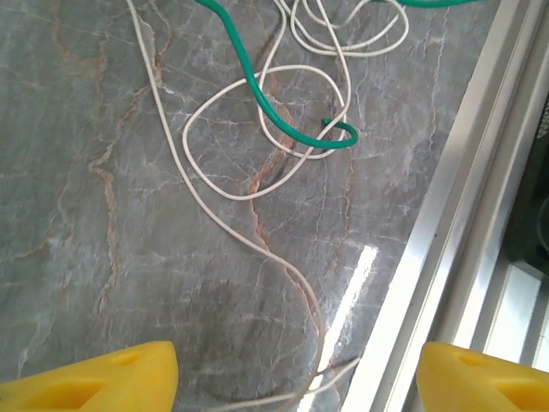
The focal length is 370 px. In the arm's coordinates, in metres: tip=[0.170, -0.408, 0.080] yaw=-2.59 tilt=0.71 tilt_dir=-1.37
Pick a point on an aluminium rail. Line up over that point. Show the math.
Aluminium rail: pixel (445, 232)
Spot straight below the gripper: (255, 336)
Offset right in the image: about 0.098 m
Offset up in the image: about 0.048 m
Image right, in the arm's axes = (cos(yaw), sin(yaw)) = (cos(-2.59), sin(-2.59)) = (-0.852, -0.524)
Image up, in the arm's axes = (-sin(yaw), cos(yaw)) = (0.524, -0.852)
Move = offset right * image right + offset up * image up = 0.098 * (-0.852, -0.524) + 0.048 * (0.524, -0.852) = (-0.058, -0.092) m
Goal = tip + move = (0.170, -0.408) + (-0.058, -0.092) = (0.112, -0.500) m
Distance to move = sqrt((-0.058)^2 + (-0.092)^2) = 0.109 m
Lined up already (within 0.02 m)? 0.109 >= 0.02, so no
